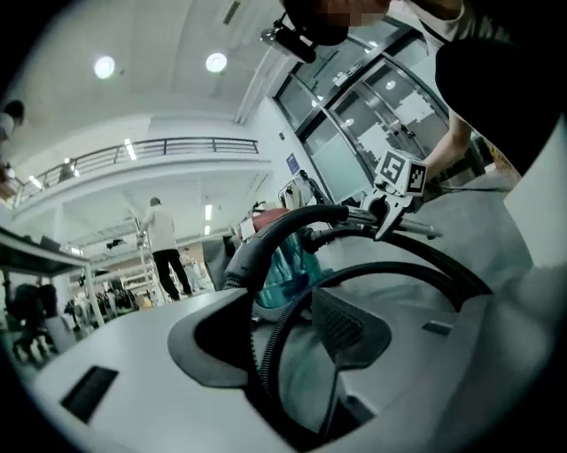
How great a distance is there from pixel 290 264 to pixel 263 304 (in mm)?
193

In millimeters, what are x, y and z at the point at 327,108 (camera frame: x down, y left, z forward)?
(-2338, -899, 2111)

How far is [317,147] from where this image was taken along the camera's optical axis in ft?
8.615

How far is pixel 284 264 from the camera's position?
1.453 ft

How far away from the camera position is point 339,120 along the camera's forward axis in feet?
6.778

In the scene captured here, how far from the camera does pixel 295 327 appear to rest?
401 mm

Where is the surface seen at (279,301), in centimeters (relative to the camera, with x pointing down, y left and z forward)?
(26.2, 1.0, 42.0)

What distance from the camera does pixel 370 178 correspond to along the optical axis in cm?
205.5

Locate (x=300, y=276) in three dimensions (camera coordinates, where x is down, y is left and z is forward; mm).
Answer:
(178, -63, 440)

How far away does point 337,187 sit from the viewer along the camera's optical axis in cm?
260.8

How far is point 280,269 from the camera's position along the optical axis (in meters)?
0.440

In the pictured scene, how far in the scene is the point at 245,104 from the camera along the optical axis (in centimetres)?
334.0

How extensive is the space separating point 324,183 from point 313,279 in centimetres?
270.3

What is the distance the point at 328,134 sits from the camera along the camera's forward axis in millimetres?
2339

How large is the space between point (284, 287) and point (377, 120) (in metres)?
2.766

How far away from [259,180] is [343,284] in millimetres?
3845

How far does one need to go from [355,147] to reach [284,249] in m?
2.566
